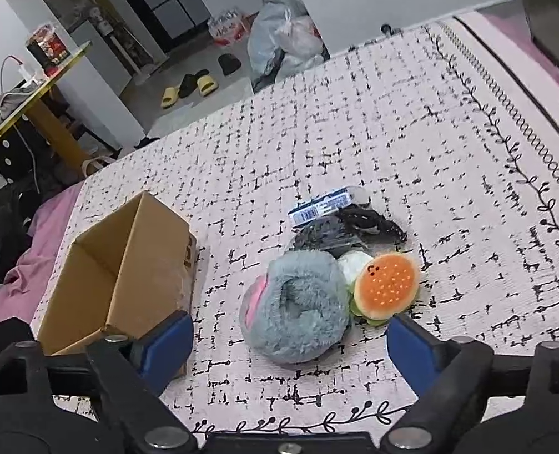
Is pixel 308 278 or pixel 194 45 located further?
pixel 194 45

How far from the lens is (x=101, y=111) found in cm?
189.7

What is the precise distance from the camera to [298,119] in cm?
62.7

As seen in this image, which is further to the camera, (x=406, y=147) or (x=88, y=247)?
(x=88, y=247)

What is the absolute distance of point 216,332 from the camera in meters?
0.403

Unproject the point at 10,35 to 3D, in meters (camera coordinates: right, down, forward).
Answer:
(-1.277, -0.891, 1.496)

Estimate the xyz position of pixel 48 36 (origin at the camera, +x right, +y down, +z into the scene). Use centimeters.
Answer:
(-75.3, -61.0, 108.9)

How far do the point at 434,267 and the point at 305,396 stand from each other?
0.158 m

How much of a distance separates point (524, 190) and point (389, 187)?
5.93 inches

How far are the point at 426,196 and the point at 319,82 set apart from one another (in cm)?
33.6

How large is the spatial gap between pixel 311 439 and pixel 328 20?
5.523 feet

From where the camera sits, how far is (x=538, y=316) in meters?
0.260

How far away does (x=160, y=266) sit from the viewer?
16.41 inches

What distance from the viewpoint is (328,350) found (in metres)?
0.341

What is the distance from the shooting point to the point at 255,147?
2.097 feet

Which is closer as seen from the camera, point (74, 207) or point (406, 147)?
point (406, 147)

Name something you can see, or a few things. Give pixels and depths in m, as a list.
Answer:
- pink sheet (48, 246): 0.827 m
- blue-and-white packet (322, 205): 0.403 m
- orange burger-shaped soft toy (385, 286): 0.317 m

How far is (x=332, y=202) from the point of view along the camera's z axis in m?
0.397
